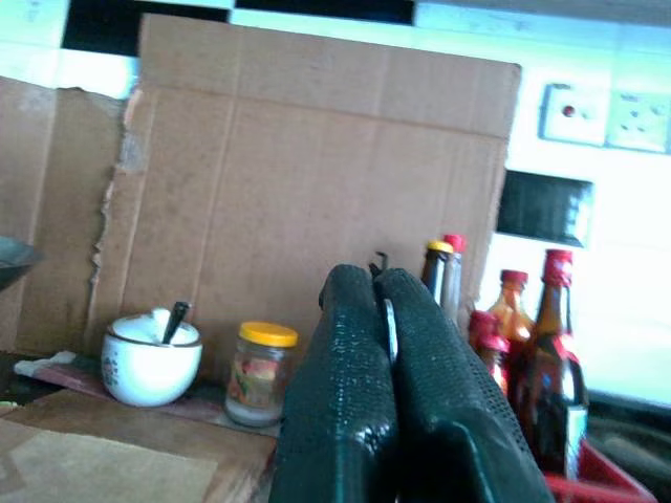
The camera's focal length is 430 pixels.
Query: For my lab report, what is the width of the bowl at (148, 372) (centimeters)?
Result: 10.9 centimeters
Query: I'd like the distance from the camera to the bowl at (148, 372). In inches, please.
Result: 19.2 inches
